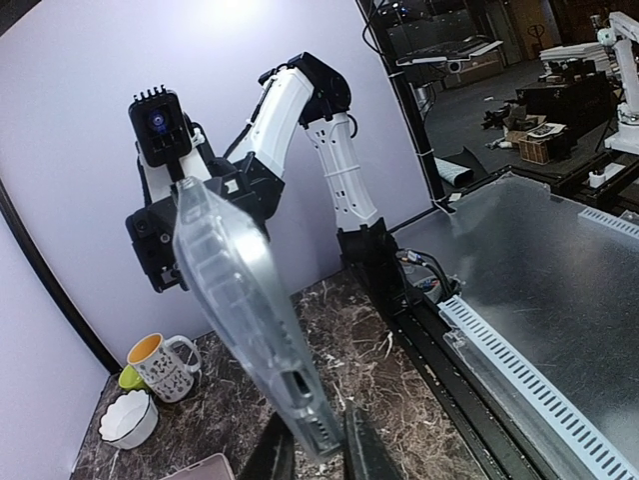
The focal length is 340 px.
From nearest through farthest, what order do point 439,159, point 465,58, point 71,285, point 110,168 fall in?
1. point 465,58
2. point 110,168
3. point 71,285
4. point 439,159

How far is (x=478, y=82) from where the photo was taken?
5.591 metres

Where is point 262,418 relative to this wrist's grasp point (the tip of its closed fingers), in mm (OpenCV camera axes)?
(-79, 220, 387)

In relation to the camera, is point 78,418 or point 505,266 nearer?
point 505,266

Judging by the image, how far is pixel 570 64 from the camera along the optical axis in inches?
100.01

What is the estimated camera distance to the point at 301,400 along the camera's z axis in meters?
0.072

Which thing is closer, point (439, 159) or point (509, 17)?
point (439, 159)

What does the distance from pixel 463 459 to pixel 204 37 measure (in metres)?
0.859

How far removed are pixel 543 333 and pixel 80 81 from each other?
1.010m

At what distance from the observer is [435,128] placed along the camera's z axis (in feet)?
14.179

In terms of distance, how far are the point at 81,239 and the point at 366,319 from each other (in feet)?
2.321

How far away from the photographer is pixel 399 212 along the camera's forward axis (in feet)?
2.787

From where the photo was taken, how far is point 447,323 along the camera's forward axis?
0.494 metres

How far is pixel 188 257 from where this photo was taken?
0.073m

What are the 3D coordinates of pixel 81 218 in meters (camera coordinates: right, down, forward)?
(-0.569, -0.056, 0.715)

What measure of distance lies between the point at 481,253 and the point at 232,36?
2.252 feet

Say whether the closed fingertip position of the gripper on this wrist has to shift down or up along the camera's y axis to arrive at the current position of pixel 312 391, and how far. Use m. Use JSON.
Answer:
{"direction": "up", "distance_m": 0.020}

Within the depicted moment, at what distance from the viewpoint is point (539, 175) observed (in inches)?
29.56

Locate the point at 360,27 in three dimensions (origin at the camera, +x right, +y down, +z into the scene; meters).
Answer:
(0.113, -0.490, 0.678)

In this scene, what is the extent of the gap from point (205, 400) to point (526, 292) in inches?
23.06

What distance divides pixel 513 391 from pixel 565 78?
3813 mm

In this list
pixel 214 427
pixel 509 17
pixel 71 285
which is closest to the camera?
pixel 214 427

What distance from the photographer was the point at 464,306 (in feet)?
1.669

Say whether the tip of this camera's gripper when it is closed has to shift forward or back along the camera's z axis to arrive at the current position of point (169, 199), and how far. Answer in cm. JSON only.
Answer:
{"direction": "forward", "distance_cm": 13.4}

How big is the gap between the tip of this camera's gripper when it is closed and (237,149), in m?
0.366

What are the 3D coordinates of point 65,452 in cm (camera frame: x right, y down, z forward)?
(-53.9, 46.2, 51.4)

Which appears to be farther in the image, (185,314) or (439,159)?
(439,159)
